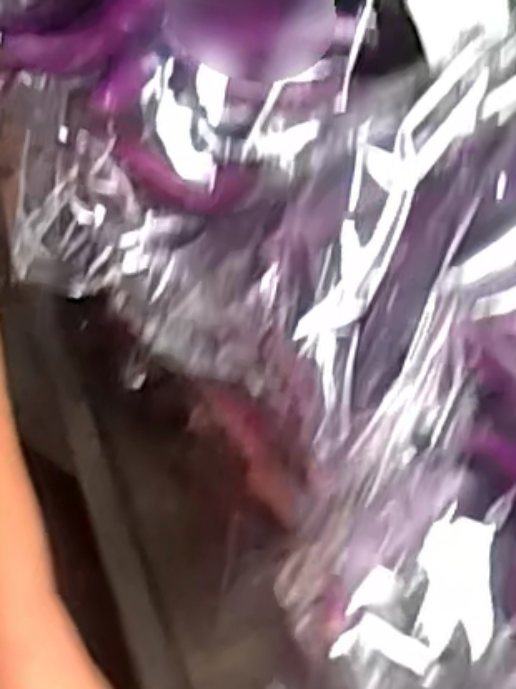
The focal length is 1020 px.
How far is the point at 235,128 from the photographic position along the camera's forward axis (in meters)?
0.436

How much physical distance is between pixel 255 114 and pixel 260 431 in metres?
0.135

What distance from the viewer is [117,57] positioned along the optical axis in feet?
1.322

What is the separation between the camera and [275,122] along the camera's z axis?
1.441ft

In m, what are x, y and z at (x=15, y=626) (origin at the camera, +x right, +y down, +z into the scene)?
(-0.084, 0.097, 0.352)

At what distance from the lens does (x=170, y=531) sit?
1.877 ft

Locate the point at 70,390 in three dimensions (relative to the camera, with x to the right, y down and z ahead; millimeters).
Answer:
(-108, 26, 580)

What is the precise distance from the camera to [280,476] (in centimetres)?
40.3

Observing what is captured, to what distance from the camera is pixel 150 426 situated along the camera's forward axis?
0.572 metres

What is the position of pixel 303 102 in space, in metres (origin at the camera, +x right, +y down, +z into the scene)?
(0.020, -0.106, 0.441)

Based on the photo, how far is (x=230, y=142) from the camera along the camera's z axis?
44.0cm

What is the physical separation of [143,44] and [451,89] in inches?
4.77

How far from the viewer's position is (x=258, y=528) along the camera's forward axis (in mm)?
501

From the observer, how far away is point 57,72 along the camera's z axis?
1.357ft

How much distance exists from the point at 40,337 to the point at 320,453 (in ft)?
0.946
